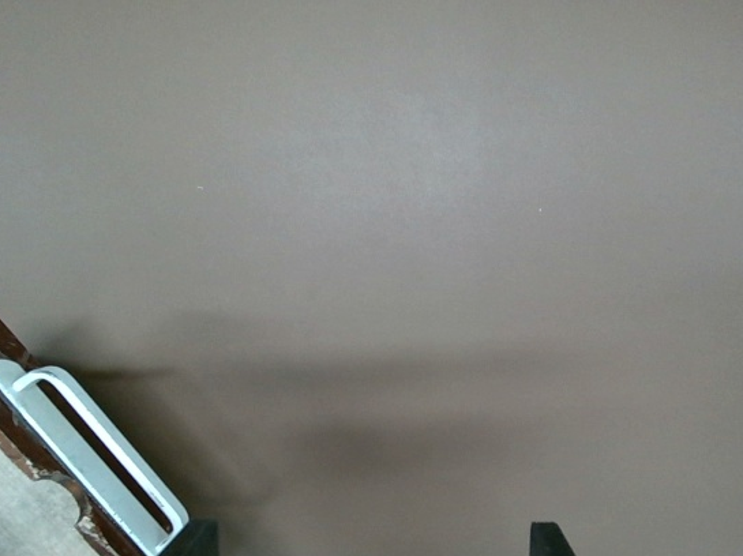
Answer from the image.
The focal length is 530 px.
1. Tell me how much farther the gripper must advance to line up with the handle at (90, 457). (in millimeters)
220 millimeters more.
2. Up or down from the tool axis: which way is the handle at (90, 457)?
Move the gripper down.
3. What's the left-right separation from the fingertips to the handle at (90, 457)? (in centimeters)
22.4 centimeters left, roughly.
